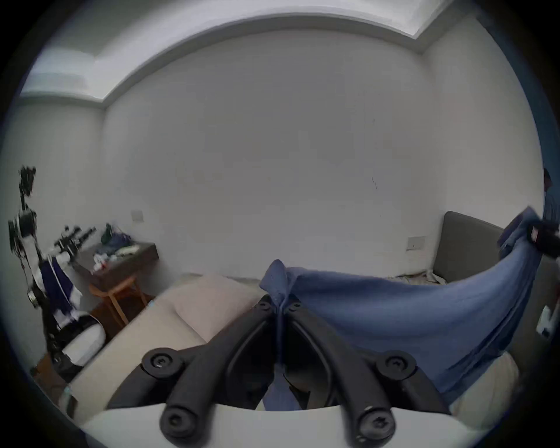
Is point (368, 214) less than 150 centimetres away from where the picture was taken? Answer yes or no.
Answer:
yes
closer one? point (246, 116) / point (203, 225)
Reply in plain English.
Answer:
For point (246, 116) versus point (203, 225), closer to the camera is point (246, 116).
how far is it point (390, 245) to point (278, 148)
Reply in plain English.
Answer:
In the real scene, point (390, 245) and point (278, 148) are separated by 94.0 centimetres, point to point.
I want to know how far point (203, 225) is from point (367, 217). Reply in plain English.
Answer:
The real-world distance between point (203, 225) and point (367, 217) is approximately 105.8 centimetres.
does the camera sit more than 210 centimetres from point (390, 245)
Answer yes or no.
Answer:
no
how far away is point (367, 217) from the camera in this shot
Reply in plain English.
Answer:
The camera's distance to point (367, 217) comes out to 91.8 centimetres.
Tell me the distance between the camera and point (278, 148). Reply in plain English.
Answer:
The camera's distance to point (278, 148) comes out to 87.5 centimetres.
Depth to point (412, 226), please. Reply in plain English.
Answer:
The range from the camera to point (412, 226) is 89.3 centimetres.
